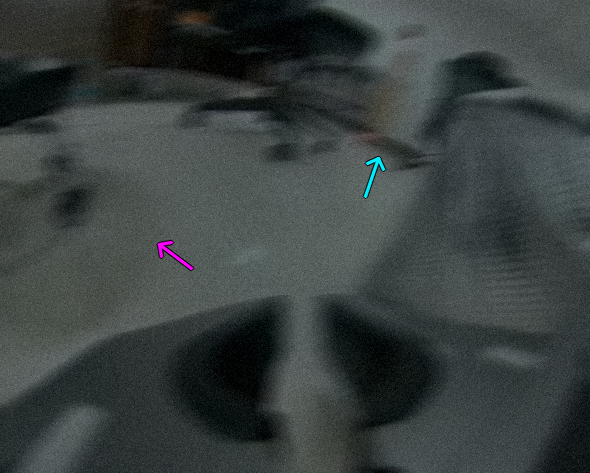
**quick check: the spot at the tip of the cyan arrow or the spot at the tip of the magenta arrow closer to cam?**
The spot at the tip of the magenta arrow.

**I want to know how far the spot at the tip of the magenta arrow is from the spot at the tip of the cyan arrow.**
The distance is about 1.55 m.

